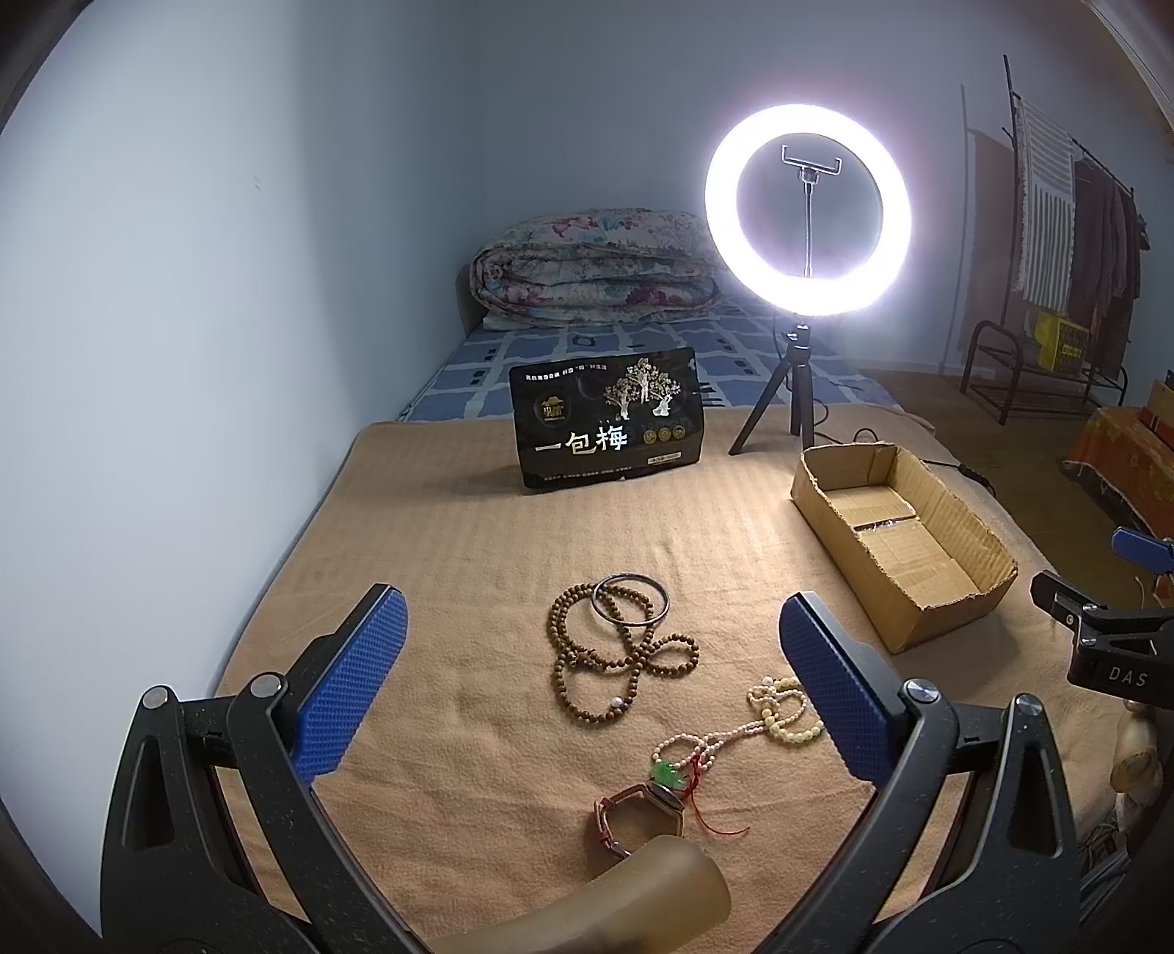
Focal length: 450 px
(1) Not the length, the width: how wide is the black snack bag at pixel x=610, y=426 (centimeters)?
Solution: 15.4 cm.
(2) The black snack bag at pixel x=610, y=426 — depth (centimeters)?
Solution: 55.0 cm.
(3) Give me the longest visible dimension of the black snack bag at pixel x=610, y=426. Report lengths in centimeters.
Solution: 24.1 cm.
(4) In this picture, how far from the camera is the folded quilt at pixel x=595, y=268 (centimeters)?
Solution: 117.9 cm.
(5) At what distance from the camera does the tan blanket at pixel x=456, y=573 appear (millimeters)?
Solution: 442 mm.
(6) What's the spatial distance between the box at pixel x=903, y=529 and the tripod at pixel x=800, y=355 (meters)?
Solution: 0.255 m.
